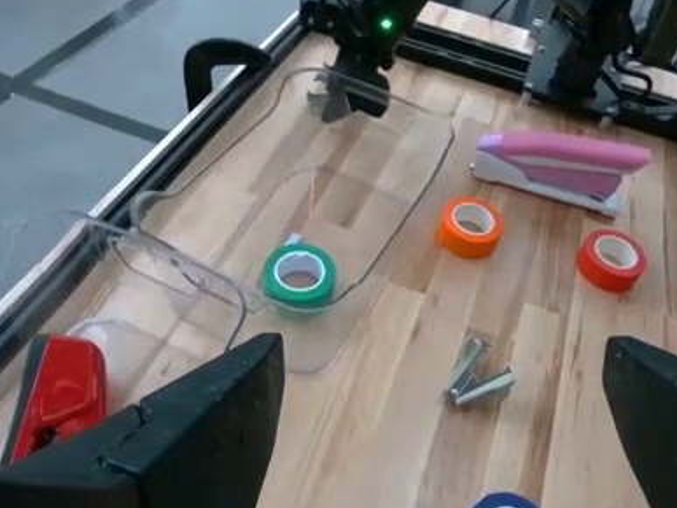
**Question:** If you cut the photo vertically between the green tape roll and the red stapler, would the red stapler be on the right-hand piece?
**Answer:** no

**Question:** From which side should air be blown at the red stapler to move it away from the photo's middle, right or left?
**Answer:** right

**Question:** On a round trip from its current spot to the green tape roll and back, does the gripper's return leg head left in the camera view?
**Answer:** no

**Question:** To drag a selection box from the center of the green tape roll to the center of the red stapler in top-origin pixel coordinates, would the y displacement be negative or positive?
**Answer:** positive

